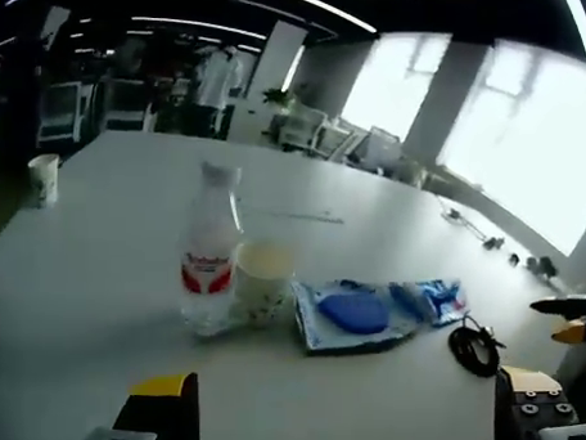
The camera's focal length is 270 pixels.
Point <341, 247> — depth? Tell me briefly.
Depth: 53.3 cm.
I'm trying to tell which is farther from the camera, point <417, 201> or point <287, 344>. Tell me briefly.
It's point <417, 201>.
From this vantage point, how far off is point <450, 205>? Tell me briefly.
146.5 cm, roughly.
Quick check: how far is point <437, 102> from point <363, 164>? Tell me briefly.
148.5 cm
Which of point <230, 278> and point <363, 164> is the camera farther from? Tell me briefly.
Point <363, 164> is farther.
Would point <437, 102> be more than 400 cm from the camera in this shot? True or false?
False
